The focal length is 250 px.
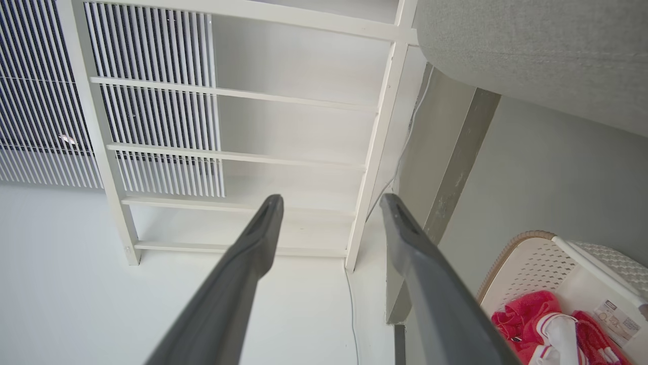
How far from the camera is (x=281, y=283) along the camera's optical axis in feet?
3.199

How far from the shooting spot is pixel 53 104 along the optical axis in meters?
0.802

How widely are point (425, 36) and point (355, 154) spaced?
28.59 inches

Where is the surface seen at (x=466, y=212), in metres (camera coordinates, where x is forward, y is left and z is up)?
(0.694, -0.401, -0.088)

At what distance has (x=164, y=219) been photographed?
3.188ft

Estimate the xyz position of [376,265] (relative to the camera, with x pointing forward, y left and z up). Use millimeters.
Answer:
(1053, -224, -361)

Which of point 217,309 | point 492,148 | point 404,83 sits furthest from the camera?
point 404,83

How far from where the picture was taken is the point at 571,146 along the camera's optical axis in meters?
0.426

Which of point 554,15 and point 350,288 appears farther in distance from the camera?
point 350,288

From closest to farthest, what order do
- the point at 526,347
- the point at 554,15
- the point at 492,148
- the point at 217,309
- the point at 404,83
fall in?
the point at 217,309
the point at 554,15
the point at 526,347
the point at 492,148
the point at 404,83

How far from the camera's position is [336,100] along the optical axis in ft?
3.114

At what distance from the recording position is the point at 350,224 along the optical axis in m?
1.079

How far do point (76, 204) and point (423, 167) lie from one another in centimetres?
133.9

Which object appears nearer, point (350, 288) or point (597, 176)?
point (597, 176)

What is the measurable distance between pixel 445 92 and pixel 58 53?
118.5cm

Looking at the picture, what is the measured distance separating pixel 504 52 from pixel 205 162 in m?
0.825

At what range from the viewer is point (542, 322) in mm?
373

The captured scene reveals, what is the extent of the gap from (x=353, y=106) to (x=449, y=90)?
10.78 inches

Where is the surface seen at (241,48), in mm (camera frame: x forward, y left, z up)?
(844, 286, 457)

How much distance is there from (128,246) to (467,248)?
44.75 inches

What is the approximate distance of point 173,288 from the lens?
916mm

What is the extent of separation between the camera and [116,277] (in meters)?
0.901

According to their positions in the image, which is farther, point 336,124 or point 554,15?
point 336,124
